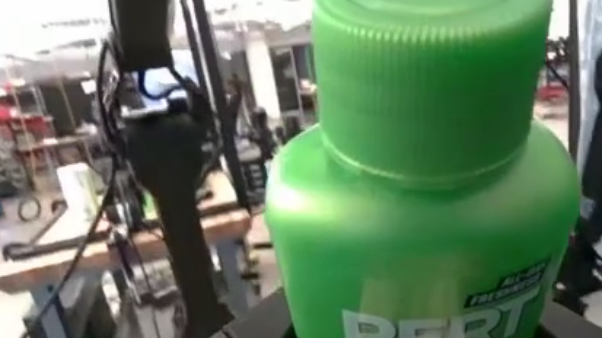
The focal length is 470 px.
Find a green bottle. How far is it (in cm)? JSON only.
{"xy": [420, 204], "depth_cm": 5.4}
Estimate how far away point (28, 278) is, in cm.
144.1
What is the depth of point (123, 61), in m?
0.420
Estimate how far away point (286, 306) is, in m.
0.085
